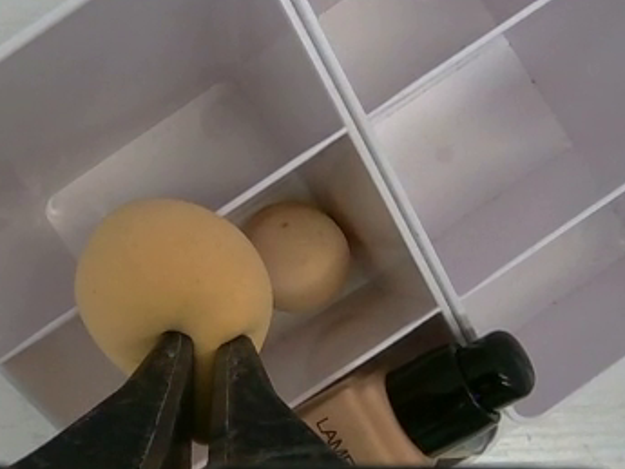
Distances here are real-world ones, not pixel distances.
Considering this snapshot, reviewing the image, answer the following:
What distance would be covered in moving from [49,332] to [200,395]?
65mm

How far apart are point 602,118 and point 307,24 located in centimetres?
14.3

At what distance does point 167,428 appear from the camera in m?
0.090

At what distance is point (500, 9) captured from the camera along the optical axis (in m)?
0.265

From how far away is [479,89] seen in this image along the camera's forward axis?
0.900ft

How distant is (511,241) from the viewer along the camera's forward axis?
246 millimetres

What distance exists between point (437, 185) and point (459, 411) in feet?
0.391

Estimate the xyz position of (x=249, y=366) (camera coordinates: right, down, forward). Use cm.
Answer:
(-1.1, 2.2, 11.9)

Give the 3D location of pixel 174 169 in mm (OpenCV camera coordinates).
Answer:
(-51, -24, 262)

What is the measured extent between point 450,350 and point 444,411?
15mm

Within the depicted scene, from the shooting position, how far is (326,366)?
0.187 meters

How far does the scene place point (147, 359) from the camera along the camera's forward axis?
0.398ft

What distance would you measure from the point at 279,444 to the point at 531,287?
0.693 feet

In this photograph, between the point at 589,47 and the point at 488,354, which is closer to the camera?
the point at 488,354

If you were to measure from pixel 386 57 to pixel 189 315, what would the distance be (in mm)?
164

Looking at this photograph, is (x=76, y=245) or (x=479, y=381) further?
(x=76, y=245)

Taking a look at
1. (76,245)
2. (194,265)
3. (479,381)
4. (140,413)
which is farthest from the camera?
(76,245)

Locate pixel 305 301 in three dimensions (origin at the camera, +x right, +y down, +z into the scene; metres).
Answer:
(-0.002, 0.021, 0.219)

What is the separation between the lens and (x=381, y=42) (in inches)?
10.58

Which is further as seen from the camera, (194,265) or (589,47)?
(589,47)

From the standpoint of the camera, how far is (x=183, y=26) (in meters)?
0.167

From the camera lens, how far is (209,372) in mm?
123

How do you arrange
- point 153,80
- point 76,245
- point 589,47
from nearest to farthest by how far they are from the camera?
point 153,80, point 589,47, point 76,245
